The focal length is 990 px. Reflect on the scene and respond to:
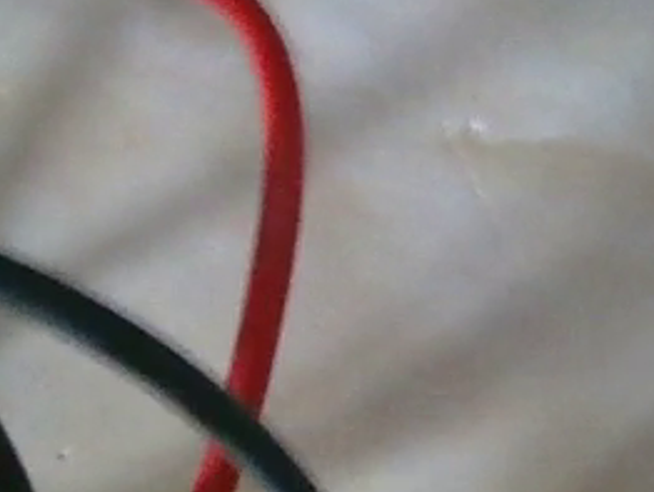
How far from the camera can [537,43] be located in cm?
9.1

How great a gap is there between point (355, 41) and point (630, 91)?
26 millimetres

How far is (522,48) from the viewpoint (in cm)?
9.1

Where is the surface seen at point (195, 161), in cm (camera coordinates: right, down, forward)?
(-1.2, -0.8, 9.4)

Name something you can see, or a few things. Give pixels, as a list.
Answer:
- thin black cable [93, 318]

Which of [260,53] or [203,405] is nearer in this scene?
[203,405]

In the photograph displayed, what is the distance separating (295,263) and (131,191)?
0.67 inches

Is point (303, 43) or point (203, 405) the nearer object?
point (203, 405)

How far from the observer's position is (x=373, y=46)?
92mm

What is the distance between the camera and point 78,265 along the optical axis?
0.095m

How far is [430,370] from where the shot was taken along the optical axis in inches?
3.58

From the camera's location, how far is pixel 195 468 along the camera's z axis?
0.093 m

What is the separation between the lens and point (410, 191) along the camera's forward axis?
3.61 inches

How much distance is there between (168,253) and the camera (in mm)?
94

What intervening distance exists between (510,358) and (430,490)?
1.5 centimetres

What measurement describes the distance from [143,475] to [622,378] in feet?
0.152

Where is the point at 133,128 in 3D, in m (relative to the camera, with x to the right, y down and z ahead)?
(-0.018, -0.011, 0.094)
